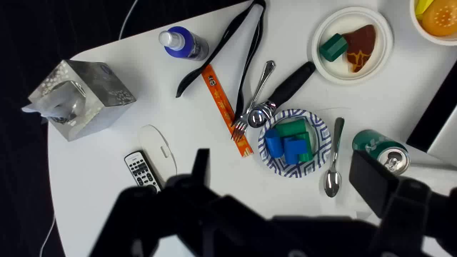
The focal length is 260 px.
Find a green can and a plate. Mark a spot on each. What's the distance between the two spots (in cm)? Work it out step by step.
Green can: at (384, 149), depth ≈ 44.9 cm
Plate: at (297, 170), depth ≈ 56.1 cm
Gap in the image plane ≈ 13.2 cm
Depth gap = 56.1 − 44.9 = 11.2 cm
Straight-line distance = √(gap in the image plane² + depth gap²) = √(13.2² + 11.2²) = 17.3 cm
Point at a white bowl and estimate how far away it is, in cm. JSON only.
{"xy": [445, 39], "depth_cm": 46.0}
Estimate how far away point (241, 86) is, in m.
0.55
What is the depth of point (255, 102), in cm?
56.9
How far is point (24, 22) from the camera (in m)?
1.40
